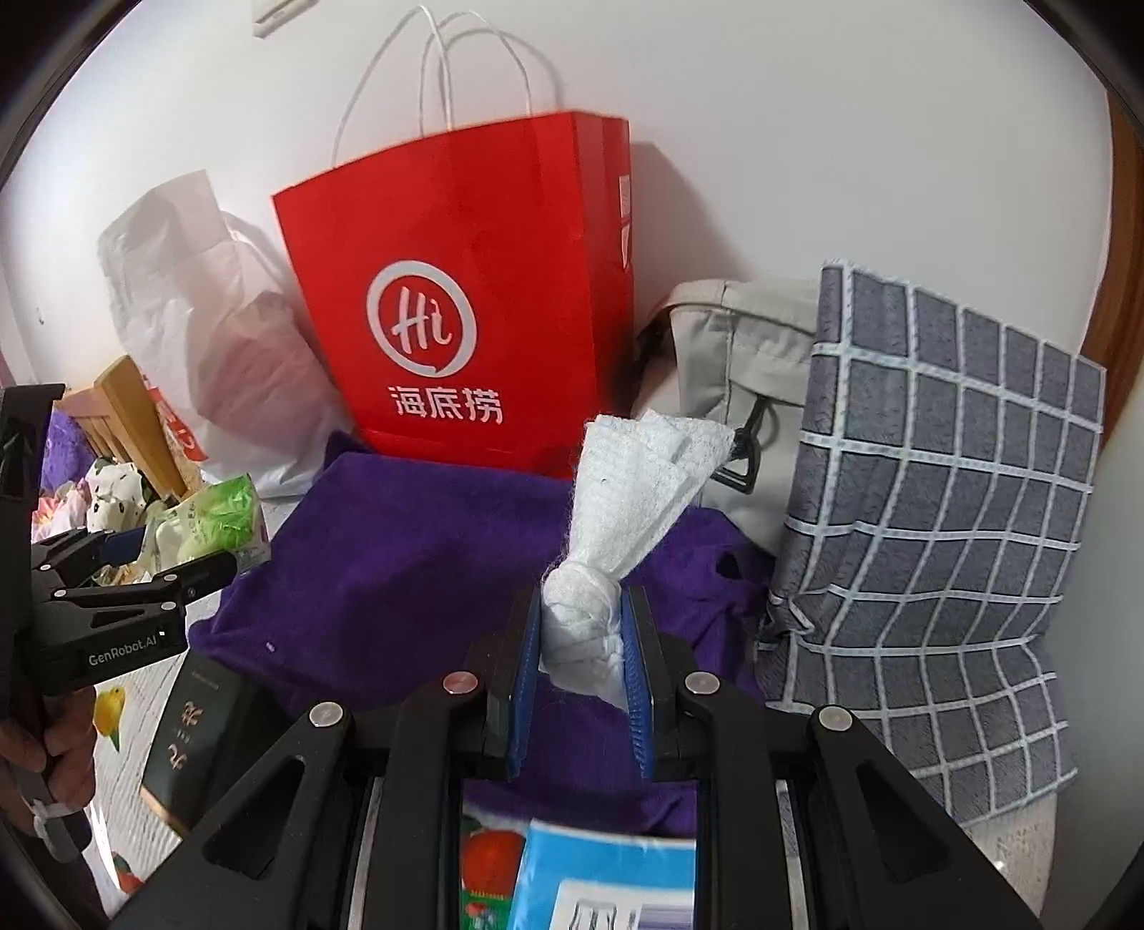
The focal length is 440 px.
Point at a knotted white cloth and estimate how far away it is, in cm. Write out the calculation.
Location: (622, 516)
Opposite edges: (575, 693), (666, 415)
Apparent size = sqrt((666 - 575)^2 + (693 - 415)^2) = 293 px
True size: about 8.4 cm
Depth = focal length * true size / apparent size = 440 * 8.4 / 293 = 12.6 cm
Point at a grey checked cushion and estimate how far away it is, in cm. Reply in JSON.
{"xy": [937, 501], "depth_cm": 17.7}
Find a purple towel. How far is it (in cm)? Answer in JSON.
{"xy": [428, 543], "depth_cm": 31.5}
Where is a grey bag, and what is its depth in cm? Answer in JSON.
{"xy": [728, 386], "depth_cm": 25.1}
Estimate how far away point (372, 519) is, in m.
0.326
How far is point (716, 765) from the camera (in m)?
0.053
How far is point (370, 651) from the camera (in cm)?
25.3
